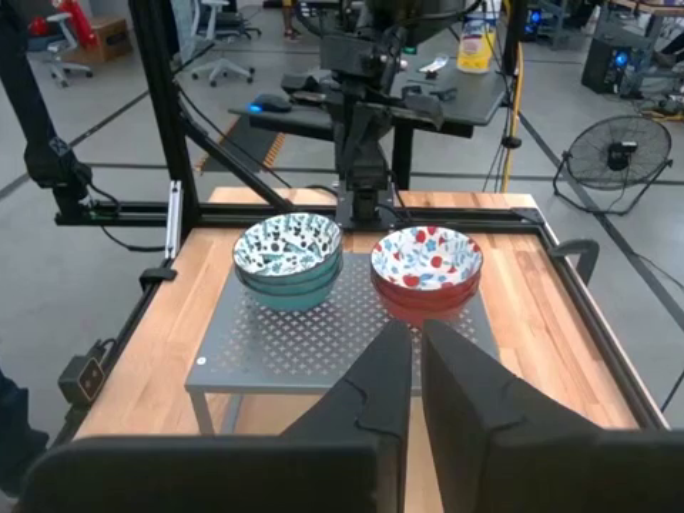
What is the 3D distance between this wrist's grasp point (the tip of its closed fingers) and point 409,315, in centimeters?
36.8

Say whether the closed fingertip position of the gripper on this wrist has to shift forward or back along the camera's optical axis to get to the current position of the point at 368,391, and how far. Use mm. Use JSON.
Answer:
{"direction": "back", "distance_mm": 39}

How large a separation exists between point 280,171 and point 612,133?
201.5cm

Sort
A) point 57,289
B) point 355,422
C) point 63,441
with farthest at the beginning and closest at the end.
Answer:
point 57,289 → point 63,441 → point 355,422

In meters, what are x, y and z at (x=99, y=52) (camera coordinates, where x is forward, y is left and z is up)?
(4.868, 2.479, 2.096)

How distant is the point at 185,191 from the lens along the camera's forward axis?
0.924 meters

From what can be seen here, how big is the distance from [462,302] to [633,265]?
2281 mm

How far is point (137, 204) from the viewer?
101.4cm

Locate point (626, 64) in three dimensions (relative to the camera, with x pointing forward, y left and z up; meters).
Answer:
(4.450, -2.870, 1.935)

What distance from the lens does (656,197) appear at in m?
2.839

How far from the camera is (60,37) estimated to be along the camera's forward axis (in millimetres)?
4627

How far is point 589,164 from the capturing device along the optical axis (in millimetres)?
2657

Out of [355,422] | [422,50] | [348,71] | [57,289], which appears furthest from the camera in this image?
[57,289]

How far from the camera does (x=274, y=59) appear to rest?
5130mm

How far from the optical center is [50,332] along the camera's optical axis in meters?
1.898

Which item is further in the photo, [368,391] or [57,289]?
[57,289]

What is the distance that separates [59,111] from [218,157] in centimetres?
383.8

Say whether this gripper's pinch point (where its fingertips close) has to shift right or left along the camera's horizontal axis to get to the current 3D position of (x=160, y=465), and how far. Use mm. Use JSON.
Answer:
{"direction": "left", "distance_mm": 31}

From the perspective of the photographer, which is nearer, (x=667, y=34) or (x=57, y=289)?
(x=57, y=289)

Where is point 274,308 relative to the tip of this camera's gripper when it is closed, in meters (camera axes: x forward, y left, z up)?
(0.394, 0.089, -0.037)

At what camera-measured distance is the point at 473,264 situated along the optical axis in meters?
0.480

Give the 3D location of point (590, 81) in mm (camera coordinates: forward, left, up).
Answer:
(4803, -2692, 1889)

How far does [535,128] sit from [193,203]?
3577 mm

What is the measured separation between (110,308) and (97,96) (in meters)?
3.073

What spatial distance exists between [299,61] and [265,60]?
381 millimetres

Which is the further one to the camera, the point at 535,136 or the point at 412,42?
the point at 535,136

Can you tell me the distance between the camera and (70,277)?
2.191 meters
